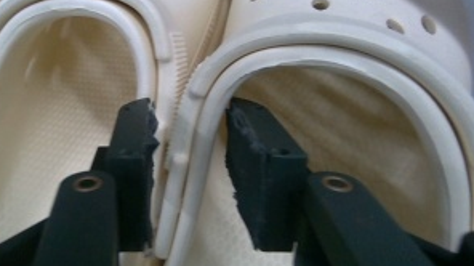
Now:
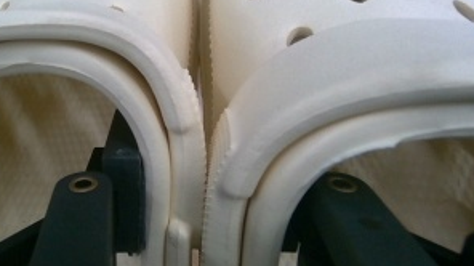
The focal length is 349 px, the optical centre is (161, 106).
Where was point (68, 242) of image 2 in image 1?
on the gripper
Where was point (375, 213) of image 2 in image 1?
on the gripper
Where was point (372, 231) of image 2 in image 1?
on the gripper
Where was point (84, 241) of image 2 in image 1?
on the gripper
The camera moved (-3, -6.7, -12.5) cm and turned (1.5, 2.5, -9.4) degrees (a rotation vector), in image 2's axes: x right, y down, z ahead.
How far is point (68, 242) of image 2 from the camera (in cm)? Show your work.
Match in image 1: it moves with the camera, so can't triangulate
Depth by eye: about 5.4 cm
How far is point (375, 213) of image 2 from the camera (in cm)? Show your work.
Match in image 1: it moves with the camera, so can't triangulate
Depth by eye: about 6.0 cm
